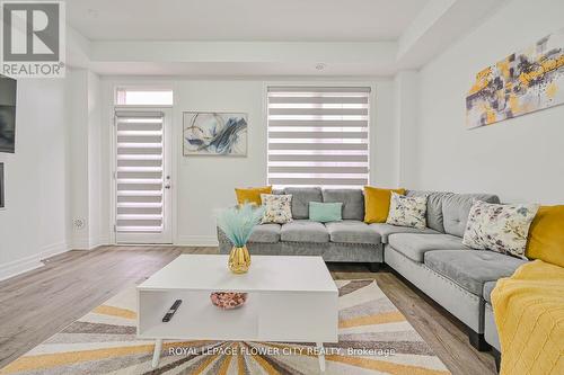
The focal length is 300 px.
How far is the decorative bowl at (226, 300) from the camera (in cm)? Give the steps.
Edge pixels: (210, 297), (247, 297)
Actual size parallel to the image plane ≈ 22.3 cm
Size in pixels = 247 - 210 = 37 px
Depth = focal length * actual size / size in pixels = 300 * 22.3 / 37 = 180.8 cm
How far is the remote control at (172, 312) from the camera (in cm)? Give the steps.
Edge pixels: (180, 299), (163, 322)
Actual size parallel to the image plane ≈ 16.3 cm
Size in pixels = sqrt((180 - 163)^2 + (322 - 299)^2) = 29 px
Depth = focal length * actual size / size in pixels = 300 * 16.3 / 29 = 168.6 cm
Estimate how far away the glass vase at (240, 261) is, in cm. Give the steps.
Edge pixels: (239, 246), (239, 274)
Actual size parallel to the image plane ≈ 17.1 cm
Size in pixels = 274 - 246 = 28 px
Depth = focal length * actual size / size in pixels = 300 * 17.1 / 28 = 183.2 cm
